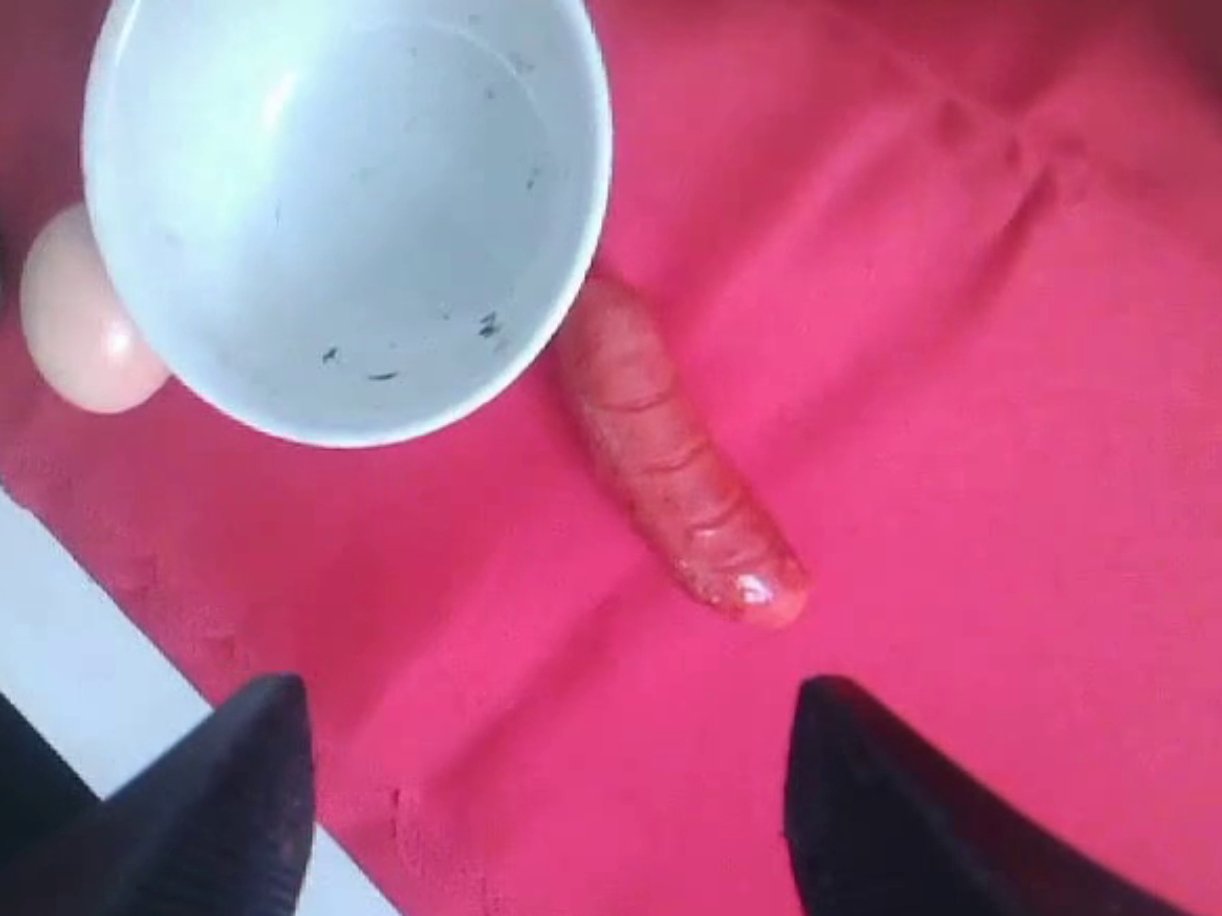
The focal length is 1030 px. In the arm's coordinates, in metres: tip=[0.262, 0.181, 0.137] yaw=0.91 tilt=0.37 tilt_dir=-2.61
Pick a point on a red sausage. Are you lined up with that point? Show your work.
Red sausage: pixel (699, 512)
Spot straight below the gripper: (733, 494)
Error right in the picture ≈ -0.007 m
Error up in the picture ≈ -0.004 m
Picture right, in the arm's axes = (cos(yaw), sin(yaw)) = (cos(0.91), sin(0.91)) = (0.614, 0.790)
Picture up, in the arm's axes = (-sin(yaw), cos(yaw)) = (-0.790, 0.614)
Move = error right × picture right + error up × picture up = -0.007 × (0.614, 0.790) + (-0.004) × (-0.790, 0.614) = (-0.001, -0.008) m
New position = tip + move = (0.262, 0.181) + (-0.001, -0.008) = (0.261, 0.173) m
Distance to move = √((-0.001)² + (-0.008)²) = 0.008 m
Lined up (within 0.02 m)? 0.008 < 0.02, so yes
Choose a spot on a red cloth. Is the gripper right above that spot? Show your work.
Red cloth: pixel (917, 229)
Spot straight below the gripper: (733, 494)
Error right in the picture ≈ 0.034 m
Error up in the picture ≈ 0.061 m
Picture right, in the arm's axes = (cos(yaw), sin(yaw)) = (cos(0.91), sin(0.91)) = (0.614, 0.790)
Picture up, in the arm's axes = (-sin(yaw), cos(yaw)) = (-0.790, 0.614)
Move = error right × picture right + error up × picture up = 0.034 × (0.614, 0.790) + 0.061 × (-0.790, 0.614) = (-0.027, 0.064) m
New position = tip + move = (0.262, 0.181) + (-0.027, 0.064) = (0.235, 0.245) m
Distance to move = √((-0.027)² + 0.064²) = 0.069 m
Lined up (within 0.02 m)? 0.069 ≥ 0.02, so no
